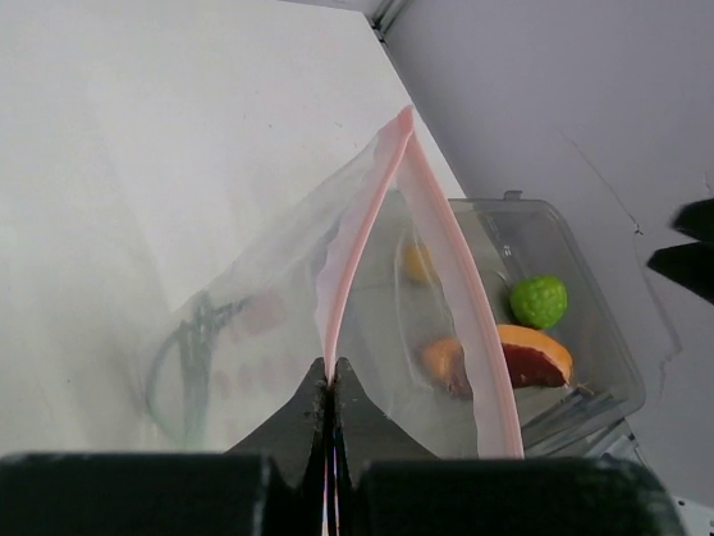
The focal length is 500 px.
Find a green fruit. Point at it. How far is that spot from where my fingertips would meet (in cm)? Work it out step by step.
Where the fingertips would meet: at (326, 362), depth ≈ 14.9 cm
Green fruit: at (538, 297), depth ≈ 67.1 cm
Forward = object depth - fingertip depth = 67.1 - 14.9 = 52.2 cm
Right of the fingertips ≈ 28.2 cm
Down from the fingertips ≈ -2.6 cm
Straight-line distance = sqrt(forward^2 + right^2 + down^2) = sqrt(52.2^2 + 28.2^2 + (-2.6)^2) = 59.4 cm
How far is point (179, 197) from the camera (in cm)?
52.5
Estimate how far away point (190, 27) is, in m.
0.631
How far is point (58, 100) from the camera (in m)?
0.500
